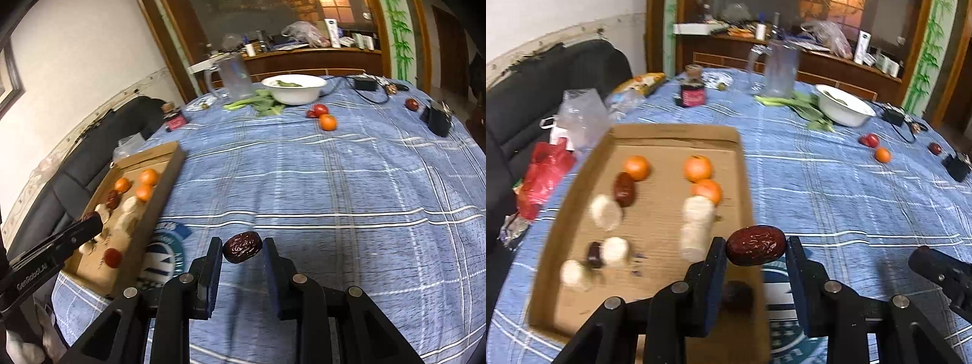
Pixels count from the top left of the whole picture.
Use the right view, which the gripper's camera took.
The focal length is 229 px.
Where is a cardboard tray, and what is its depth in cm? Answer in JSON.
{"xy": [668, 134], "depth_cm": 32.0}
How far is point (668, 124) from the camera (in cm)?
31.2
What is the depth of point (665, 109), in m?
0.419
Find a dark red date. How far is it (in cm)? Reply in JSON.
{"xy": [756, 244], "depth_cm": 11.3}
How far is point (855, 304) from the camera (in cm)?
6.5
